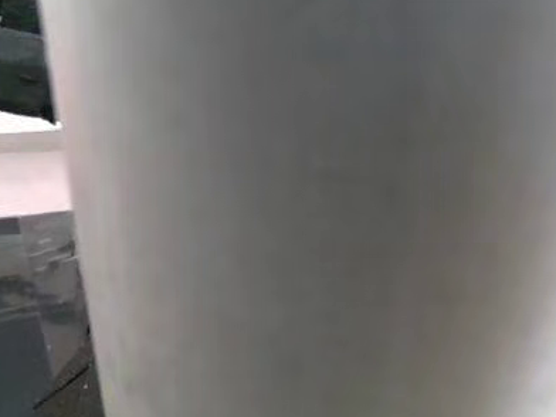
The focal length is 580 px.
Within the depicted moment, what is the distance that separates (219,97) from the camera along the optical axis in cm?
3.7

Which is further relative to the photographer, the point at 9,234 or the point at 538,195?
the point at 9,234

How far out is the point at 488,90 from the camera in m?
0.038

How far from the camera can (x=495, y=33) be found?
3.7 cm

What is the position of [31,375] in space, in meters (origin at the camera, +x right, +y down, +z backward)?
(-0.109, 0.074, -0.246)

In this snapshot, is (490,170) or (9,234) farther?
(9,234)

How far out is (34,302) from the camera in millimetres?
277

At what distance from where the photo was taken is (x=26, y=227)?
0.309 metres

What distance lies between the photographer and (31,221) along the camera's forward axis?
312 mm

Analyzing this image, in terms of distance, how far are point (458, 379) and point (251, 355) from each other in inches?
0.65

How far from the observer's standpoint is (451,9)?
1.41 inches

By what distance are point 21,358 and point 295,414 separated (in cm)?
24.1

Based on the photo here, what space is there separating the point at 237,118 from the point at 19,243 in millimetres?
299

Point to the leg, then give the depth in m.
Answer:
(339, 192), 0.040 m

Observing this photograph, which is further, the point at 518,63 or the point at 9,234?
the point at 9,234

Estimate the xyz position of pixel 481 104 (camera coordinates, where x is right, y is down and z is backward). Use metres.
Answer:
(0.013, -0.007, -0.038)

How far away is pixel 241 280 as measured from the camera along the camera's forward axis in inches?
1.66
